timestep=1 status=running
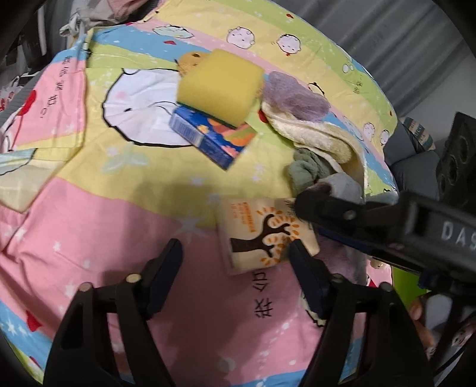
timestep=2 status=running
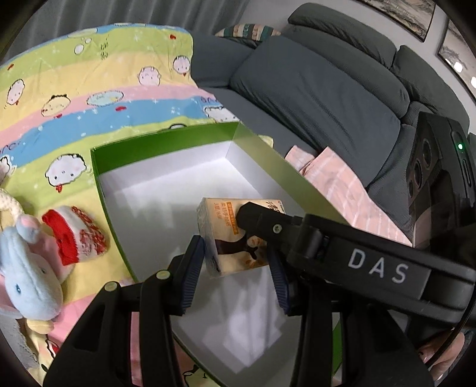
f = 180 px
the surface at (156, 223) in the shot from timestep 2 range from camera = 7 in
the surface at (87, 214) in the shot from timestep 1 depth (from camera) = 4 in
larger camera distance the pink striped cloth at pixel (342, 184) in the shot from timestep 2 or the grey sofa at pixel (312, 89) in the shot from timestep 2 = The grey sofa
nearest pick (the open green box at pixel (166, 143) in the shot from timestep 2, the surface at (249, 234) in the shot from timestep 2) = The surface at (249, 234) in the shot from timestep 2
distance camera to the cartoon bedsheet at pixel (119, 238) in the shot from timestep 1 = 4 in
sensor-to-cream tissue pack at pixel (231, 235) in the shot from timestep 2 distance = 4 in
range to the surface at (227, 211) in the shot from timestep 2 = 5 in
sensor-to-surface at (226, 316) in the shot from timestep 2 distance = 6 in
